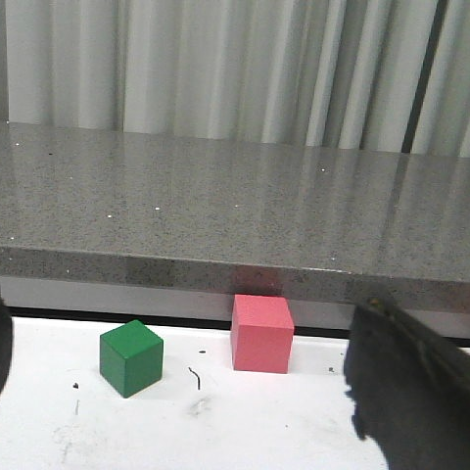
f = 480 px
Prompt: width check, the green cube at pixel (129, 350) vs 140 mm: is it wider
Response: No.

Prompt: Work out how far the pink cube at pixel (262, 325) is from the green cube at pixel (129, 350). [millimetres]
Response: About 141 mm.

